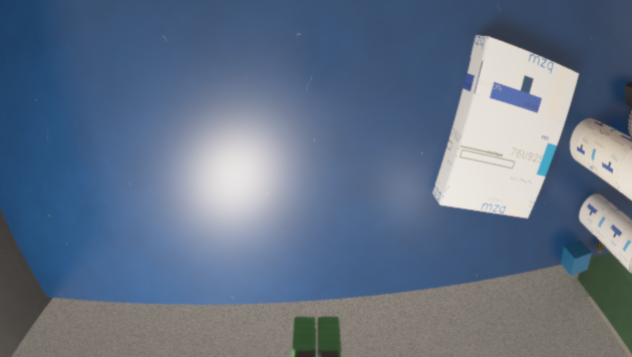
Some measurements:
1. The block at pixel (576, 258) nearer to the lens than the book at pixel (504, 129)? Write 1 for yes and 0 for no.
0
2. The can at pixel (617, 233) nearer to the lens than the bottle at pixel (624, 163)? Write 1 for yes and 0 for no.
0
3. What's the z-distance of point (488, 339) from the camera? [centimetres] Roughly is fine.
Around 165 cm
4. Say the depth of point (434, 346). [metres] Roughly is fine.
Around 1.66 m
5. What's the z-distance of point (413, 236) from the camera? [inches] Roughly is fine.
Around 17 in
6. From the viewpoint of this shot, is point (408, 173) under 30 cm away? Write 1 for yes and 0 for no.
0
